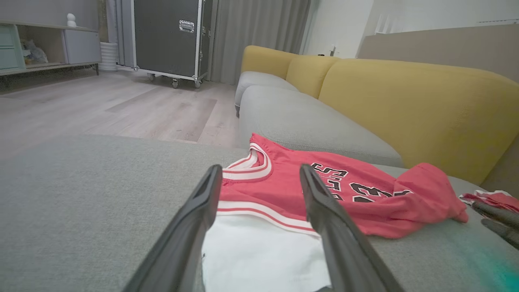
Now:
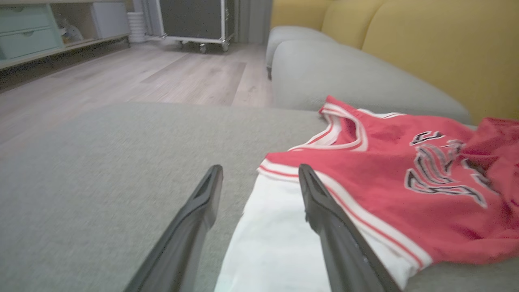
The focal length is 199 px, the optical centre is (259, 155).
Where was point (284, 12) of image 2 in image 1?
[253, 60]
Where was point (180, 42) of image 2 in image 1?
[152, 75]
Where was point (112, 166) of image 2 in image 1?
[69, 197]
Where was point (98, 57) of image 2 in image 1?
[61, 81]
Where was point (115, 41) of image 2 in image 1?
[83, 68]
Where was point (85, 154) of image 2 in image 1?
[42, 185]
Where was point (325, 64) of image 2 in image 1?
[284, 110]
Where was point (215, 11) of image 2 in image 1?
[190, 52]
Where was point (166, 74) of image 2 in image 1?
[133, 105]
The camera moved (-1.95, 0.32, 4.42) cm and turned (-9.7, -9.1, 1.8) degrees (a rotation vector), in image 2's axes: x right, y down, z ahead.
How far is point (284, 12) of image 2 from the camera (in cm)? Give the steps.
In image 1: (253, 60)
Lens distortion: small
With the camera's turn undone = (253, 60) rotated by (9.7, 9.1, -1.8) degrees = (282, 13)
Shift in x = 282 - 284 = -2 px, too small to triangulate
Depth ≈ 231.4 cm
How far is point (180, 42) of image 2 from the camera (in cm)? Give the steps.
In image 1: (152, 75)
Lens distortion: small
With the camera's turn undone = (152, 75) rotated by (9.7, 9.1, -1.8) degrees = (180, 43)
Shift in y = 43 - 42 = 1 px, too small to triangulate
Depth ≈ 245.8 cm
